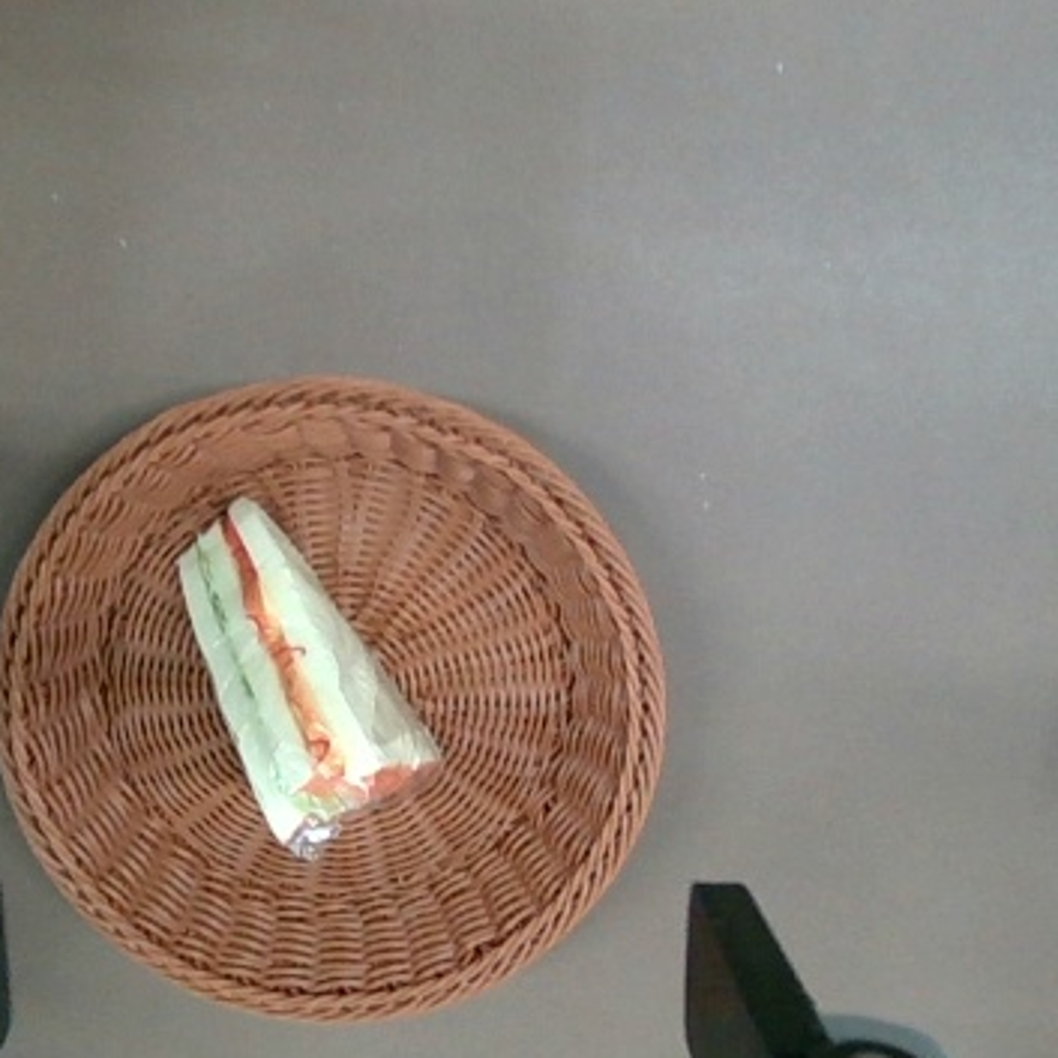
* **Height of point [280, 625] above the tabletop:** 8 centimeters
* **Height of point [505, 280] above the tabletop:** 0 centimeters
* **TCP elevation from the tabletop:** 39 centimeters
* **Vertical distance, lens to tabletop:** 54 centimeters
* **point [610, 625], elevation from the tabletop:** 5 centimeters
